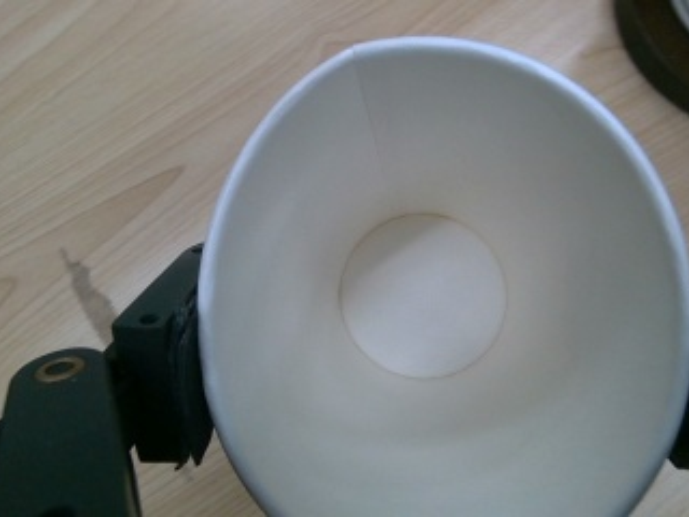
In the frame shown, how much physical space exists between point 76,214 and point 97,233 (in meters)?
0.011

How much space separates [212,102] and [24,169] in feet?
0.243

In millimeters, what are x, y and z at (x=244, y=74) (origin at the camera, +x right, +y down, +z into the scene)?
(-39, -71, 183)

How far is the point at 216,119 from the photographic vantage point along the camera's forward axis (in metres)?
0.180

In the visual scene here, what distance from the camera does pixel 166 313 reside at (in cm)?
7.0

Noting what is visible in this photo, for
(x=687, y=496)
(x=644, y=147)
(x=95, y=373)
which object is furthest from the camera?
(x=644, y=147)

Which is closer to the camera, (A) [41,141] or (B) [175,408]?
(B) [175,408]

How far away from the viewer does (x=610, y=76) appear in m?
0.178

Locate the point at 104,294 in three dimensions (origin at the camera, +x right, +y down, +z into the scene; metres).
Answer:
(-0.086, 0.013, 0.170)

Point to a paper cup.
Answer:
(438, 291)

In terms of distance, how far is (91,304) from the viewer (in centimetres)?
17.0

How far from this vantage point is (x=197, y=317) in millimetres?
75

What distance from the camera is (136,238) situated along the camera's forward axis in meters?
0.173

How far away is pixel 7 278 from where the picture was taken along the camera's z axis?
0.565 feet

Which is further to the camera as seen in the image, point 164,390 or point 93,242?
point 93,242

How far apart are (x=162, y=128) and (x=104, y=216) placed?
3.9 cm

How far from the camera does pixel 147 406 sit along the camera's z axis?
71 mm

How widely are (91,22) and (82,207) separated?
0.076 metres
